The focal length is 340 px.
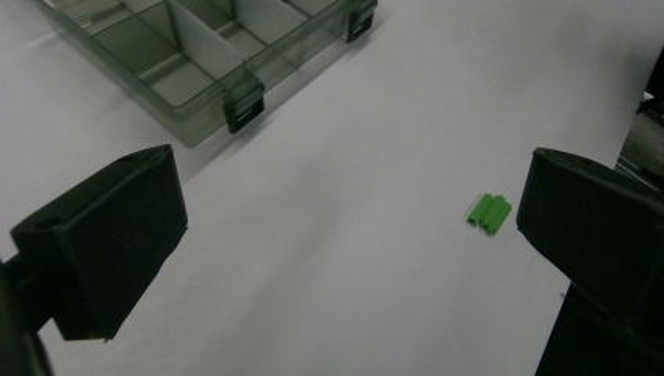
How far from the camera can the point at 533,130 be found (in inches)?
10.18

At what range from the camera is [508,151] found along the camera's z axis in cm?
24.5

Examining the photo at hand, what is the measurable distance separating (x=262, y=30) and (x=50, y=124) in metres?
0.14

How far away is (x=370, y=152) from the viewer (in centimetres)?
22.1

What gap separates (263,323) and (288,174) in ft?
0.27

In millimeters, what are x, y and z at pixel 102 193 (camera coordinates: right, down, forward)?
(-42, 1, 61)

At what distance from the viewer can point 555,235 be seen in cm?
7.8

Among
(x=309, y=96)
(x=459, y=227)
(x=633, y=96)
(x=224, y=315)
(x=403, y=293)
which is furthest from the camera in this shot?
(x=633, y=96)

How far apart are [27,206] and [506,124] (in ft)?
0.99

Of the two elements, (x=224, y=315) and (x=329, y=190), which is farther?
(x=329, y=190)

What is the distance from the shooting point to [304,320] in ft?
0.56

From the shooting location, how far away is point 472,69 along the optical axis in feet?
0.90

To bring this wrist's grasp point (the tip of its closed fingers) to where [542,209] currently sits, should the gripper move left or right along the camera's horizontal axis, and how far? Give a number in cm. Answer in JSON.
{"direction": "right", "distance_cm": 4.6}

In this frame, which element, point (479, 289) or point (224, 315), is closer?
point (224, 315)

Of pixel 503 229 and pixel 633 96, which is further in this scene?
pixel 633 96

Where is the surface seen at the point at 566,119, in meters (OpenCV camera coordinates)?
(0.188, -0.055, 0.271)

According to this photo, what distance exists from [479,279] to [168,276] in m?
0.17

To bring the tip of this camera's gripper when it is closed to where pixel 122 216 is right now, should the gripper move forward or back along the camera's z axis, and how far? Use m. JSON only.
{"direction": "back", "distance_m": 0.042}

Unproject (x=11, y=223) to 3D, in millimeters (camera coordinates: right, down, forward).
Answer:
(-156, 17, 164)

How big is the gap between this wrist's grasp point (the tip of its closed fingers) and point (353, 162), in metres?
0.11

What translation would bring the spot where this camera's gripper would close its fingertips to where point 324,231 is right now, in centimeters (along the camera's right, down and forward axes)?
(-0.9, 2.9, 8.4)

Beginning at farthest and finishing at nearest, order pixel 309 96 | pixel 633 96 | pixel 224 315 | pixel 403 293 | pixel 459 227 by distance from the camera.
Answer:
1. pixel 633 96
2. pixel 309 96
3. pixel 459 227
4. pixel 403 293
5. pixel 224 315

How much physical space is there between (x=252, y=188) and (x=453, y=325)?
13.4 cm

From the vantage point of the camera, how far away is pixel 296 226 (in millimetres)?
190

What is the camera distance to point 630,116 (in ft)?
0.95

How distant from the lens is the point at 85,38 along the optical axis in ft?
0.57

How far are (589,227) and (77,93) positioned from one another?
25.3 centimetres
